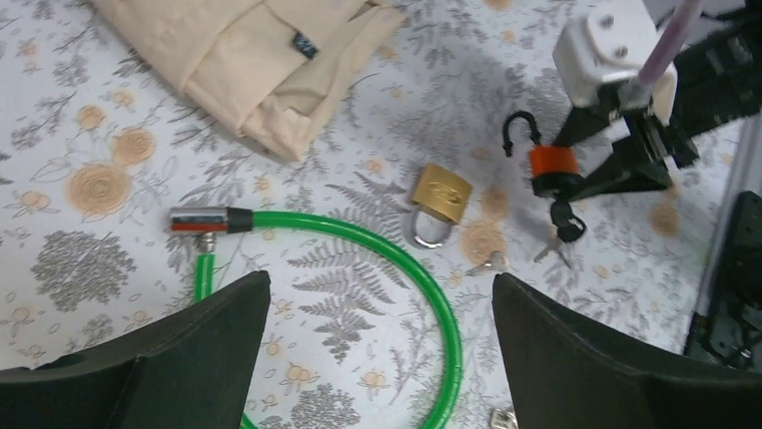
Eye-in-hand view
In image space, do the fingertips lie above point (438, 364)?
yes
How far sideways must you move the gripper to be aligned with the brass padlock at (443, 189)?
5.0 centimeters to the right
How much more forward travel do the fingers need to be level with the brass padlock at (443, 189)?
18.3 centimeters
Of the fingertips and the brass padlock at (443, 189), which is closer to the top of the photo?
the brass padlock at (443, 189)
